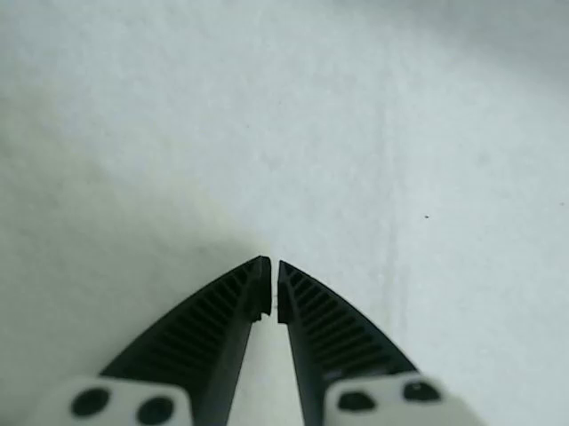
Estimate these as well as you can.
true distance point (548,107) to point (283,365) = 13.8 centimetres
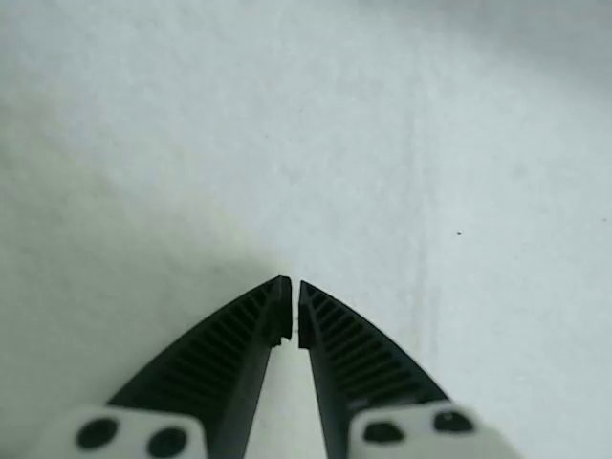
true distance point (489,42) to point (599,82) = 4.4 centimetres
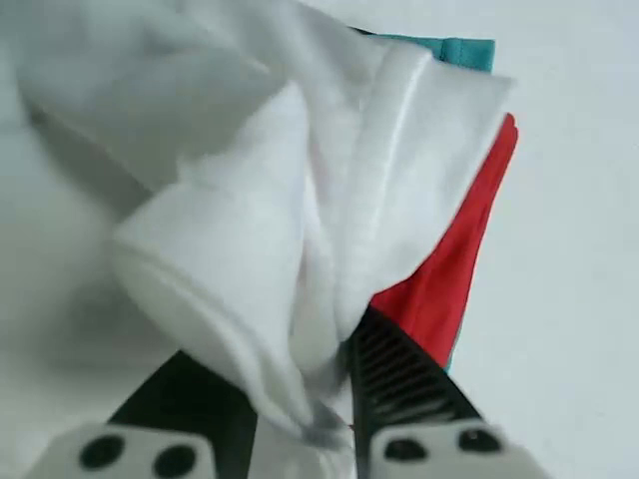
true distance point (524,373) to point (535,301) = 4.1 centimetres
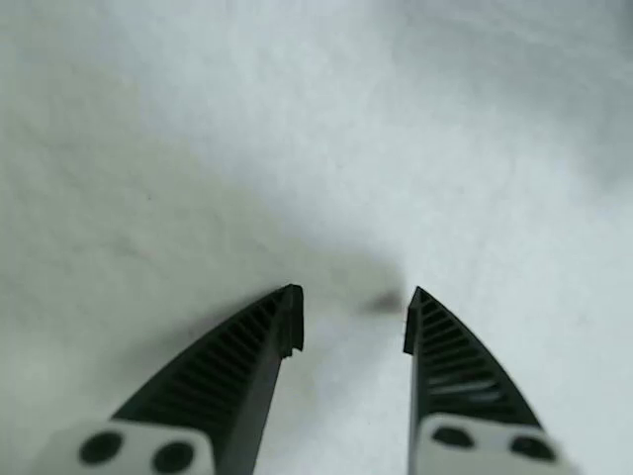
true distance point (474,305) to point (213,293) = 7.5 centimetres
